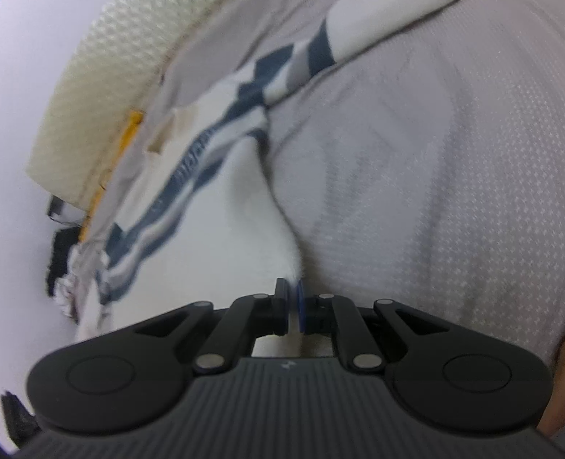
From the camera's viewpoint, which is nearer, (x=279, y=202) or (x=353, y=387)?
(x=353, y=387)

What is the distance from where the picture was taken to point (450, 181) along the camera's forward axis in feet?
0.483

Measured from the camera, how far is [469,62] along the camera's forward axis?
6.05 inches

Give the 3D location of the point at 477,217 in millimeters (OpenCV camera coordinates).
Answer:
(116, -6, 128)

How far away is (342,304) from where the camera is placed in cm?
9.3

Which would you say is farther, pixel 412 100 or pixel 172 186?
pixel 172 186

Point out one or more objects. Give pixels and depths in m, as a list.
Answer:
- bed cover (430, 176): 0.158 m
- quilted cream headboard (114, 68): 0.710 m

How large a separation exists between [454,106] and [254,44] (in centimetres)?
48.2

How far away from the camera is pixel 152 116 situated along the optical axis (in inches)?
24.21

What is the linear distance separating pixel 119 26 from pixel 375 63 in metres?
0.971

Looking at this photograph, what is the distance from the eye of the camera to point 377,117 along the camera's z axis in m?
0.207

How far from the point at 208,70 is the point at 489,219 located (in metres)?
0.629

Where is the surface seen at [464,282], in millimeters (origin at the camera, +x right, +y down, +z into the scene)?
(101, 30, 121)

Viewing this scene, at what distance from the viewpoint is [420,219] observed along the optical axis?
15.3 centimetres

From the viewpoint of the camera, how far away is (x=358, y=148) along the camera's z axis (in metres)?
0.209

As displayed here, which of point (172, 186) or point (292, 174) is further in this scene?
point (172, 186)

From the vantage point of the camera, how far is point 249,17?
482 millimetres

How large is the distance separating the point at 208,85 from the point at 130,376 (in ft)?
2.028
